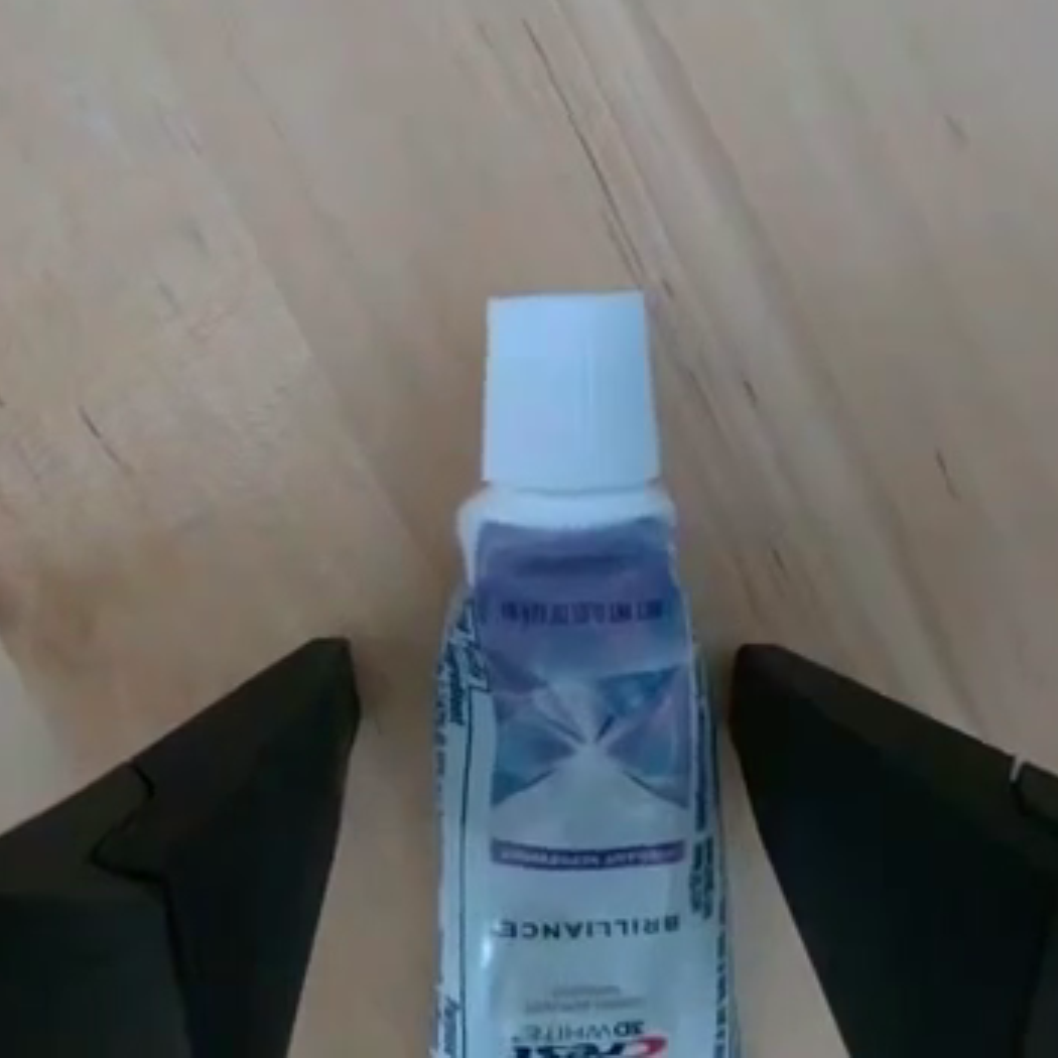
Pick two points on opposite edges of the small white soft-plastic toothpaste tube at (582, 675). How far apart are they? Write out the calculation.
Actual size ≈ 2.3 cm
Opposite edges: (439, 675), (702, 675)
Apparent size = 702 - 439 = 263 px
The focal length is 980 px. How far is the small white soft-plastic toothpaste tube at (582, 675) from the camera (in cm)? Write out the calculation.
Depth = focal length × actual size / apparent size = 980 × 2.3 / 263 = 8.6 cm
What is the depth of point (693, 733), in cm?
8.6
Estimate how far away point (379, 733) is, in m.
0.10
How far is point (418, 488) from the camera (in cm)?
9.9
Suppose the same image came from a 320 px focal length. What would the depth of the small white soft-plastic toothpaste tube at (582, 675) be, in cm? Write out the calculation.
Depth = focal length × actual size / apparent size = 320 × 2.3 / 263 = 2.8 cm
